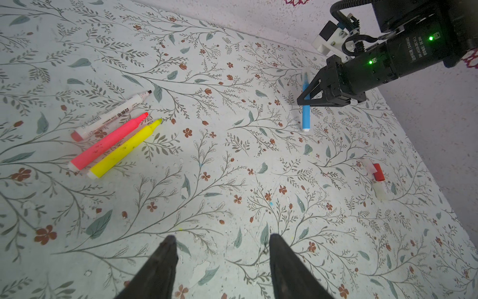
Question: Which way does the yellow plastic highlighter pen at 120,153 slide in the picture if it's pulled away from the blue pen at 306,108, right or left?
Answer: Left

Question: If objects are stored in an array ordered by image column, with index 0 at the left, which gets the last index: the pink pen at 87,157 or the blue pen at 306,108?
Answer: The blue pen

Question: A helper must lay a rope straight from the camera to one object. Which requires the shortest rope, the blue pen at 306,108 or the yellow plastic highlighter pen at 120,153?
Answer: The yellow plastic highlighter pen

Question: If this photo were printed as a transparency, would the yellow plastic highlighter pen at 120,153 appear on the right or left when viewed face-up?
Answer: Left

